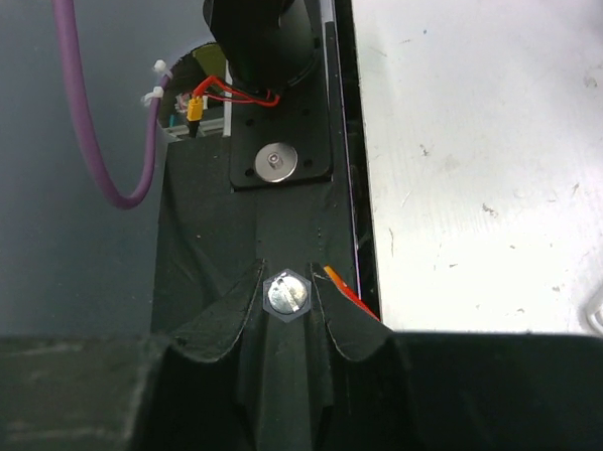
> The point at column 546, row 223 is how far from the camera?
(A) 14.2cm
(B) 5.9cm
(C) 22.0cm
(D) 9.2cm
(C) 22.0cm
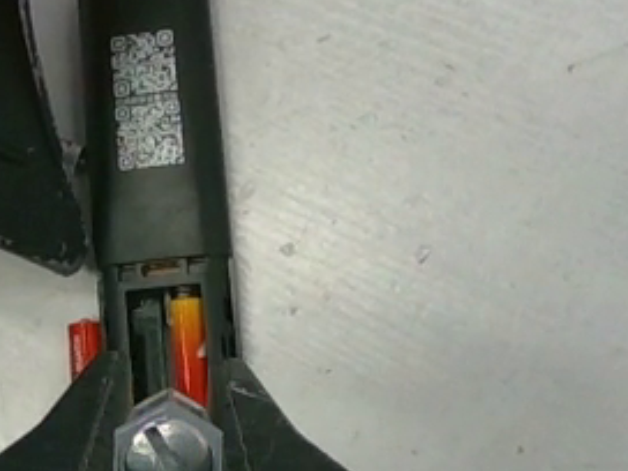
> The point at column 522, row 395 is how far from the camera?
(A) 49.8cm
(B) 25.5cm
(B) 25.5cm
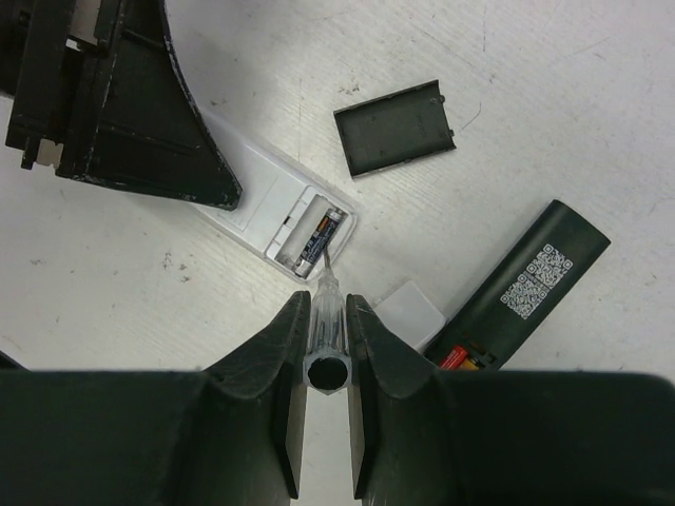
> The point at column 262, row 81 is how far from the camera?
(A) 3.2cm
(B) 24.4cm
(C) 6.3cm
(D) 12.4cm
(B) 24.4cm
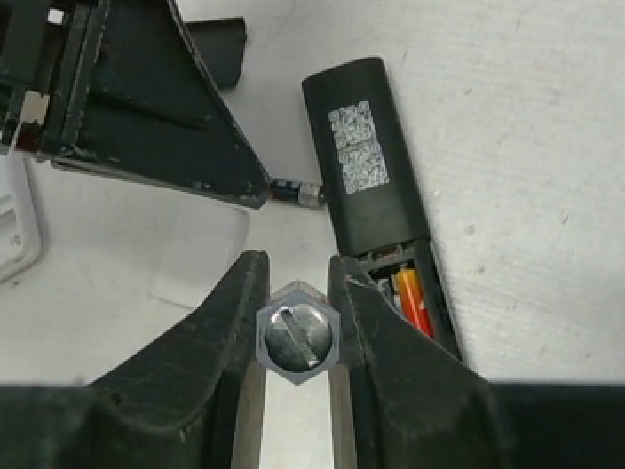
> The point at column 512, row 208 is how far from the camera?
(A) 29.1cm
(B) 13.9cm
(A) 29.1cm
